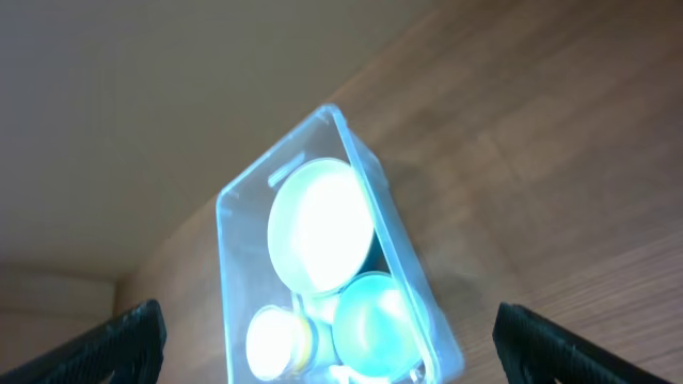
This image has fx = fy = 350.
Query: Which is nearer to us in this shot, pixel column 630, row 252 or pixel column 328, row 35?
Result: Going with pixel column 630, row 252.
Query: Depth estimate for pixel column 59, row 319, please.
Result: It's 90.3cm away.
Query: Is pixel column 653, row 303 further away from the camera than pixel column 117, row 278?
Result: no
